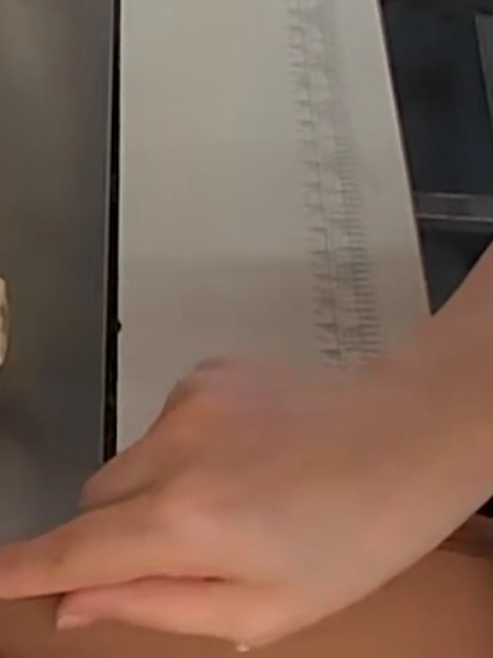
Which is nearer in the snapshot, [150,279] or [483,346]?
[483,346]

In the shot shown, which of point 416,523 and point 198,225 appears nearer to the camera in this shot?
point 416,523

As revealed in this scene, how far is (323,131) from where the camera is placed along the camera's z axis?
390mm

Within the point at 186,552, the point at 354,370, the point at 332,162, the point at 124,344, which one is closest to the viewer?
the point at 186,552

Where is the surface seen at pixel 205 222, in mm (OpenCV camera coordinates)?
(-15, -40, 367)

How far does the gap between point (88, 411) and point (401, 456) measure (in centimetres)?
11.7

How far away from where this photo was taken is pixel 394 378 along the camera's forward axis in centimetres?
28.2

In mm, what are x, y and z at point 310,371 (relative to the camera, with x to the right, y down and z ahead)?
(18, 12, 279)

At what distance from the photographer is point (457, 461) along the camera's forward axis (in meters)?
0.28

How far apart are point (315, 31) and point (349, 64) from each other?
0.81 inches

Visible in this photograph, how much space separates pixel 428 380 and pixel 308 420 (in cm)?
4.2

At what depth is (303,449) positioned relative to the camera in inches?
10.24

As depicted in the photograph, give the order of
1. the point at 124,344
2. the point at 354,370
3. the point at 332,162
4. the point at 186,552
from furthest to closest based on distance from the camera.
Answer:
the point at 332,162 → the point at 124,344 → the point at 354,370 → the point at 186,552

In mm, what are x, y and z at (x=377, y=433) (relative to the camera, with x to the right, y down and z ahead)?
(35, 28, 269)

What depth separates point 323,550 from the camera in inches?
10.21

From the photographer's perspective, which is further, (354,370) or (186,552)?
(354,370)

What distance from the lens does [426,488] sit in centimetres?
27.1

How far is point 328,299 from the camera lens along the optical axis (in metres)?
0.36

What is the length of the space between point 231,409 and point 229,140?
0.16 m

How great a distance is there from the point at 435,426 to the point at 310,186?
134 mm

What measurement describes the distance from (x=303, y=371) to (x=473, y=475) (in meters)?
0.06

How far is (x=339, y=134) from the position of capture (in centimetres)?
39.1

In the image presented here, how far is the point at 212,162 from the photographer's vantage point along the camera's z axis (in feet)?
1.25
